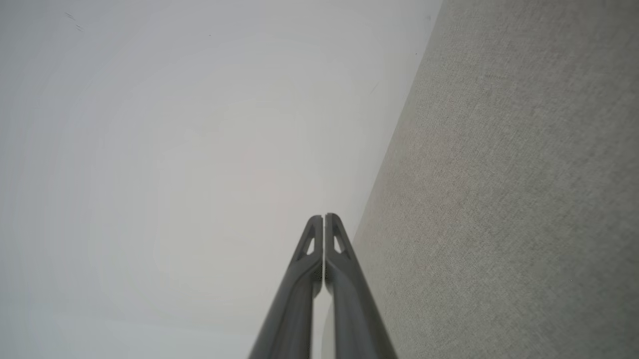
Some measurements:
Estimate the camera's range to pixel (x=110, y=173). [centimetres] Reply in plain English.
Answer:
In camera coordinates, pixel (x=110, y=173) has a depth of 57.1 centimetres.
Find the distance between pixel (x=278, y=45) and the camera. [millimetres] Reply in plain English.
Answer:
The camera is separated from pixel (x=278, y=45) by 500 millimetres.
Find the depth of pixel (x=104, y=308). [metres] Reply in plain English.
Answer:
Along the camera's viewing axis, pixel (x=104, y=308) is 0.729 metres out.
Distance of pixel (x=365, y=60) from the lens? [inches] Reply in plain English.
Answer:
Pixel (x=365, y=60) appears at a camera distance of 20.7 inches.
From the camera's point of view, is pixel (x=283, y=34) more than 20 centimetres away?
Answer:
yes
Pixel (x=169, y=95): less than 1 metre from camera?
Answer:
yes
